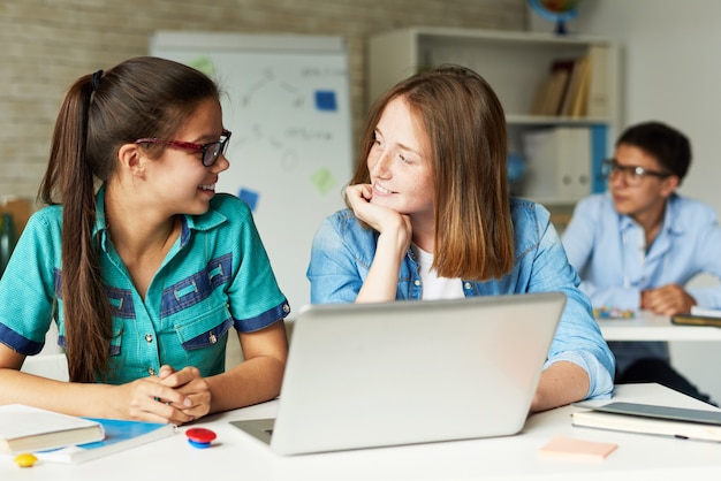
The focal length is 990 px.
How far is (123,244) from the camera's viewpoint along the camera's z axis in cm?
179

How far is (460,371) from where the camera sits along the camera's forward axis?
1.28 meters

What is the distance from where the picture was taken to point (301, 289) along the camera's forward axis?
4.43 m

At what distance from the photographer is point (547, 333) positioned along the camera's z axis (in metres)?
1.32

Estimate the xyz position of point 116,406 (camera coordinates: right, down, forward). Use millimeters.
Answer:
(-370, 253, 1503)

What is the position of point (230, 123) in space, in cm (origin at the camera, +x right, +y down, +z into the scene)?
(-57, -51, 434)

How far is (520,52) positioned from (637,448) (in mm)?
4437

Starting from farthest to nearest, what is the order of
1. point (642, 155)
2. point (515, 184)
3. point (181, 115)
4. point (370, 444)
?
point (515, 184), point (642, 155), point (181, 115), point (370, 444)

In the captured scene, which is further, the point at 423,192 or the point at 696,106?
the point at 696,106

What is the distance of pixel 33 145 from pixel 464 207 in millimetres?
3021

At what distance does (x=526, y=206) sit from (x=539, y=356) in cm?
61

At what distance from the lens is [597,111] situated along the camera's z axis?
5.34m

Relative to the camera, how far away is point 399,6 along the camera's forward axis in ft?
17.3

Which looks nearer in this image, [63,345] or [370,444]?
[370,444]

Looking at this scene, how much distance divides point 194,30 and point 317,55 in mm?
620

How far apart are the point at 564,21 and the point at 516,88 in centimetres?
45

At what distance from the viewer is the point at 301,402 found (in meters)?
1.22

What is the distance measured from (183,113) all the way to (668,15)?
388 centimetres

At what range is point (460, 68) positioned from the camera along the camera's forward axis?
6.10 feet

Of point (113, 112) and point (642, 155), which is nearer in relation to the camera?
point (113, 112)

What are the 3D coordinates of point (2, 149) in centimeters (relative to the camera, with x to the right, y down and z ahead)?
(-152, -39, 421)

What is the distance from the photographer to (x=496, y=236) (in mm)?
1799

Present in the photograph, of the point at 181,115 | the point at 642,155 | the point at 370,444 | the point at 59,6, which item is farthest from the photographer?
the point at 59,6
